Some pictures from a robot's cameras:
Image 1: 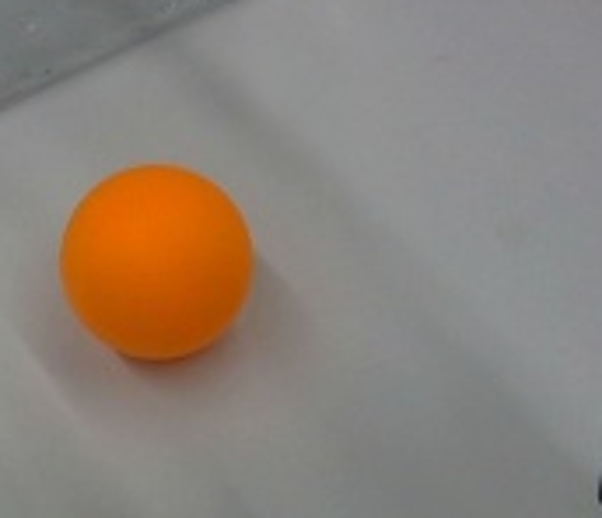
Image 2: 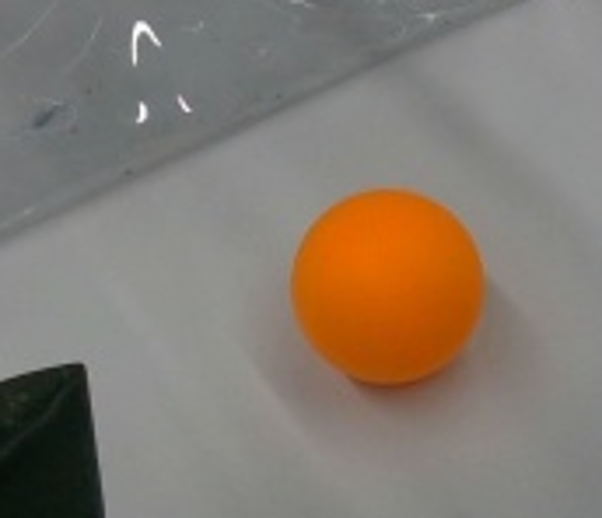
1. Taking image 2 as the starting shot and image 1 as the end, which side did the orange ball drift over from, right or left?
right
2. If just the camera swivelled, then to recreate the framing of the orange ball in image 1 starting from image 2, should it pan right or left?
right
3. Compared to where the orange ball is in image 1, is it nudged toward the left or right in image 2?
right
